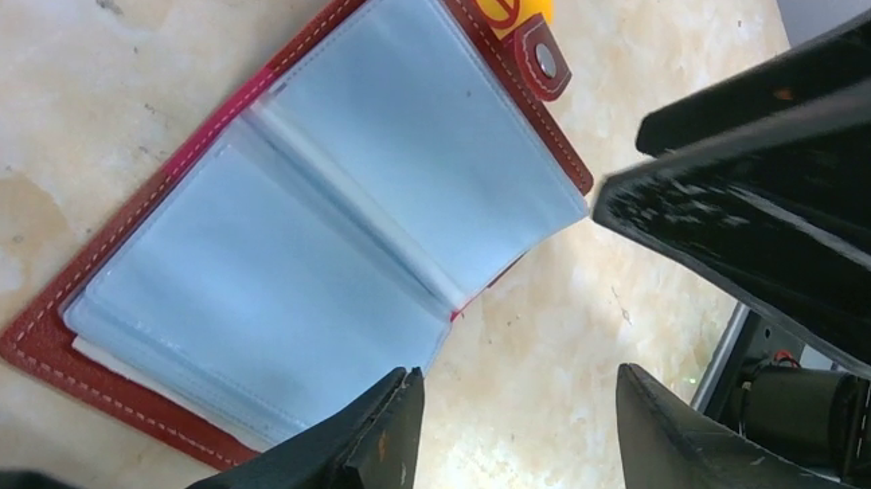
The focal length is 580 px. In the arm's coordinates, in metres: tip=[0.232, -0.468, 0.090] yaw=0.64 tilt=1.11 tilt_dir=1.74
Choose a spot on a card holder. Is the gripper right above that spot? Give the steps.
Card holder: pixel (399, 54)
Spot straight below the gripper: (375, 366)
Error right in the image ≈ -0.019 m, after correcting for the viewing angle (in raw pixels, the point is right of the landing spot)
Error up in the image ≈ 0.090 m
Image right, in the arm's axes = (cos(yaw), sin(yaw)) = (cos(0.64), sin(0.64)) = (0.802, 0.597)
Image up, in the arm's axes = (-sin(yaw), cos(yaw)) = (-0.597, 0.802)
Move = error right × image right + error up × image up = -0.019 × (0.802, 0.597) + 0.090 × (-0.597, 0.802) = (-0.069, 0.061) m
Goal = tip + move = (0.232, -0.468) + (-0.069, 0.061) = (0.163, -0.407) m
Distance to move = √((-0.069)² + 0.061²) = 0.092 m
Lined up (within 0.02 m)? 0.092 ≥ 0.02, so no
